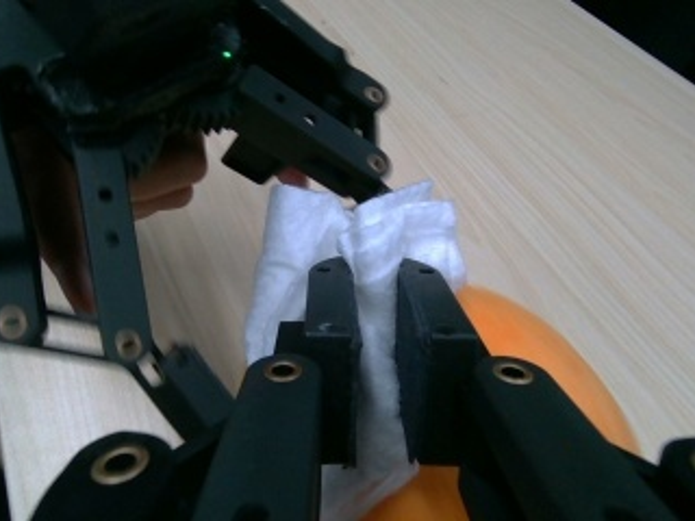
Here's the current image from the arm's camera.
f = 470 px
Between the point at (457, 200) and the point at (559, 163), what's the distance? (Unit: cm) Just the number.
10.0
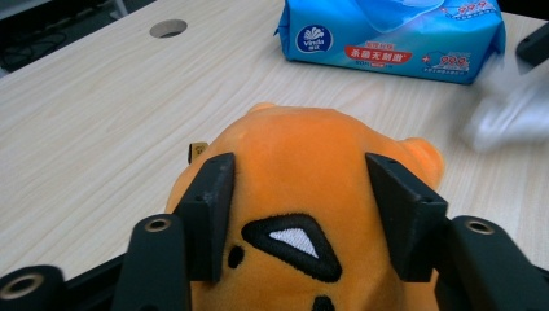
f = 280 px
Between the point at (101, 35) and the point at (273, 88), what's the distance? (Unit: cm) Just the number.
25.9
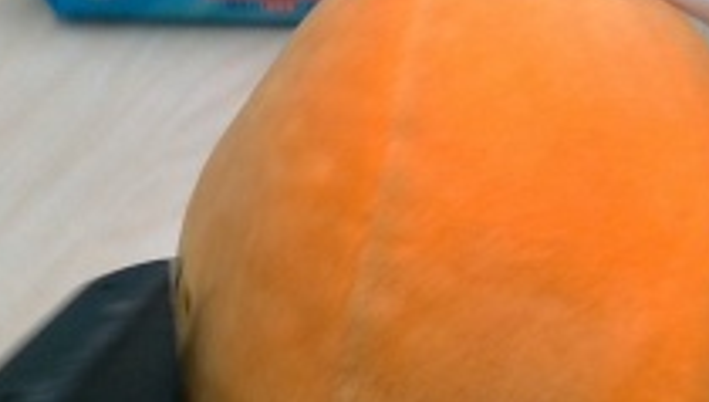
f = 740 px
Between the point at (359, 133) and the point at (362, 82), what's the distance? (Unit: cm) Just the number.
0.7
